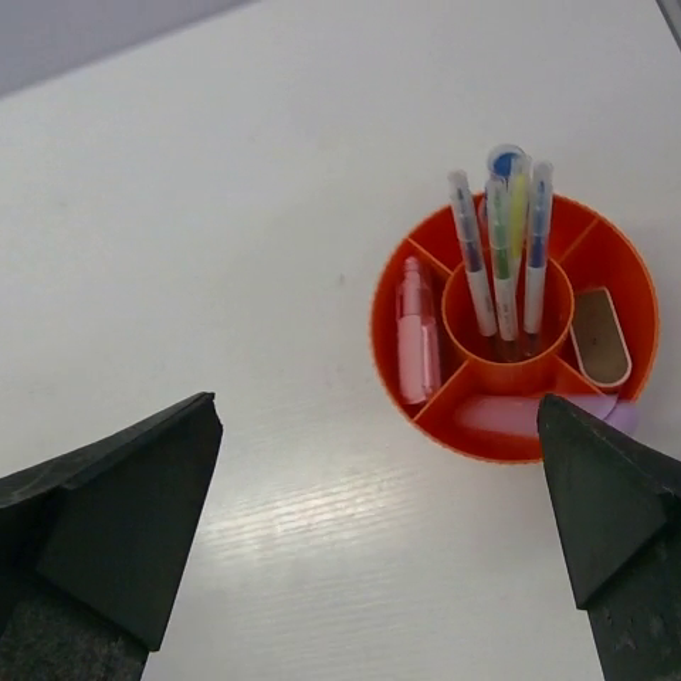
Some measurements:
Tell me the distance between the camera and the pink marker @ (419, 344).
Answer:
0.303 meters
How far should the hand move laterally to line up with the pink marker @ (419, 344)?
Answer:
0.016 meters right
